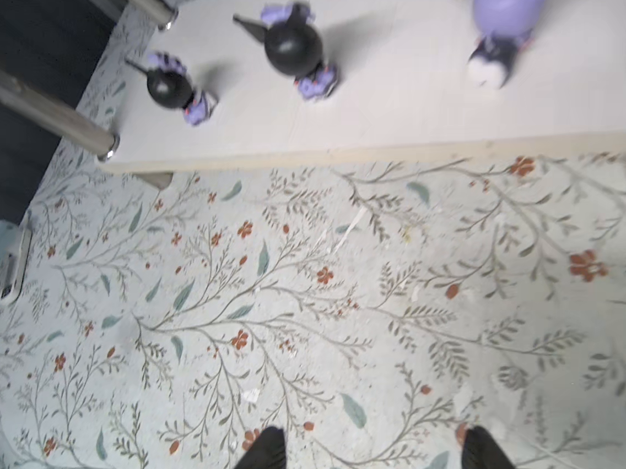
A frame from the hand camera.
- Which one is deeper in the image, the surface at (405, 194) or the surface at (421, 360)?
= surface at (405, 194)
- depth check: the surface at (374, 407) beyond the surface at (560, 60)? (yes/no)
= Yes.
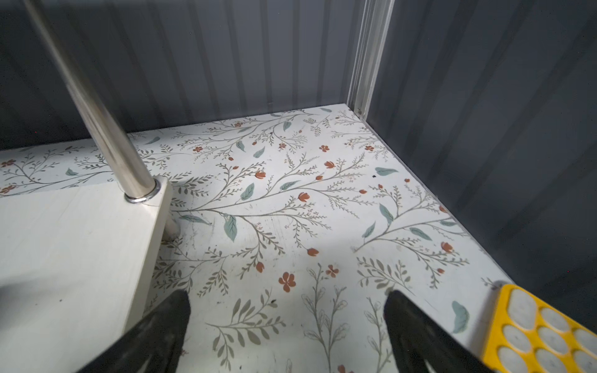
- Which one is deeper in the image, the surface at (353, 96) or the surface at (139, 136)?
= surface at (353, 96)
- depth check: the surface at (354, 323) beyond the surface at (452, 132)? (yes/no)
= No.
